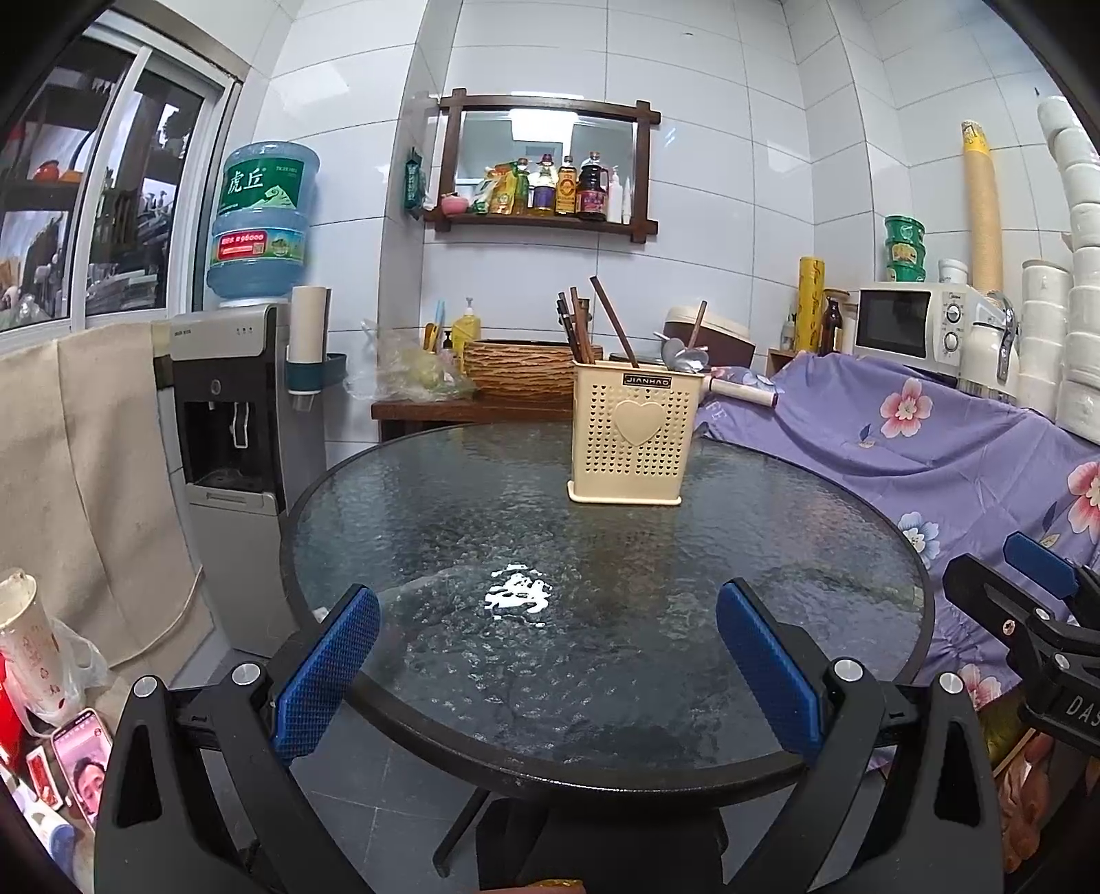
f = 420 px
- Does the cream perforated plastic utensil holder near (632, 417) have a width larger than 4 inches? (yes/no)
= Yes.
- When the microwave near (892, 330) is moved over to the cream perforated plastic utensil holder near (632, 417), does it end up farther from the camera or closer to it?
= closer
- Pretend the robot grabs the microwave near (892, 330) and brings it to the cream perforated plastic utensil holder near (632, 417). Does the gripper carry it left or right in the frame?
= left
